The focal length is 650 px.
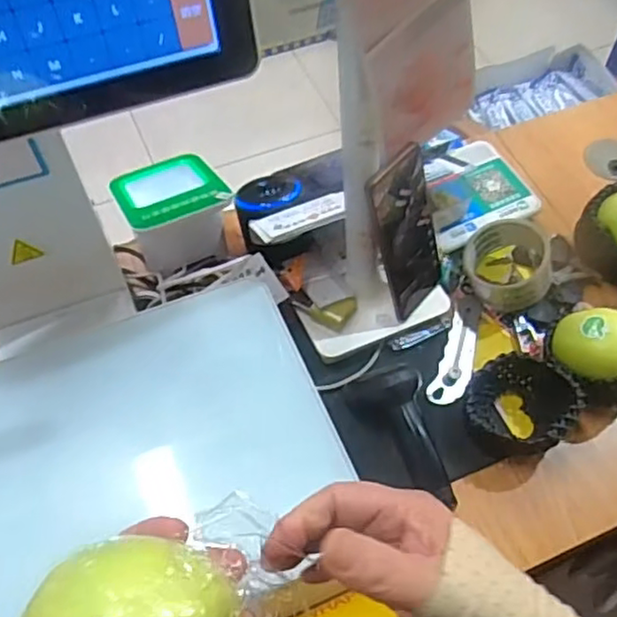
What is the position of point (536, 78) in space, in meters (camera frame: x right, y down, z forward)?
(0.333, -0.334, 0.960)

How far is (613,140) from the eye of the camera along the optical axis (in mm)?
828

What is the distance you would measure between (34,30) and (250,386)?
30.0cm

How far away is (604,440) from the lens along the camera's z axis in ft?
2.06

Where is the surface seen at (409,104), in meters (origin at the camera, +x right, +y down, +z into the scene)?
(0.083, -0.167, 0.540)

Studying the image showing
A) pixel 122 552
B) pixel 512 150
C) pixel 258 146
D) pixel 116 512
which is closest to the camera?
pixel 122 552

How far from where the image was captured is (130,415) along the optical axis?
522 mm

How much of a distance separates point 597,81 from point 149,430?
0.80 m

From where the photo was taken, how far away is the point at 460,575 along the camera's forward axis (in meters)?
0.27

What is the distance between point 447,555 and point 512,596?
32 mm

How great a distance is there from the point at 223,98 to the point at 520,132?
1.54m

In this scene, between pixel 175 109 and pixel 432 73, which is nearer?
pixel 432 73

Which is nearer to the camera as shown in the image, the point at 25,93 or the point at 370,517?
the point at 370,517

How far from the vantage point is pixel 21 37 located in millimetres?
327

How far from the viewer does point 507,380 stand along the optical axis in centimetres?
63.9

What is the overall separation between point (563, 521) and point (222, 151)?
2.00 metres

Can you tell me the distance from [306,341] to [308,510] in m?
0.36

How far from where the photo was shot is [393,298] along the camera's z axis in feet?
2.08

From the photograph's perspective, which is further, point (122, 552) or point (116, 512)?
point (116, 512)

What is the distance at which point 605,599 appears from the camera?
37.28 inches

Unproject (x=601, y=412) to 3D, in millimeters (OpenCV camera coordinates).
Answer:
(288, 102, 630)

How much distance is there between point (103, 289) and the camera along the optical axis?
62.2 centimetres

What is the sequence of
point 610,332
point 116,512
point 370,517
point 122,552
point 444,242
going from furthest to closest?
point 444,242, point 610,332, point 116,512, point 370,517, point 122,552
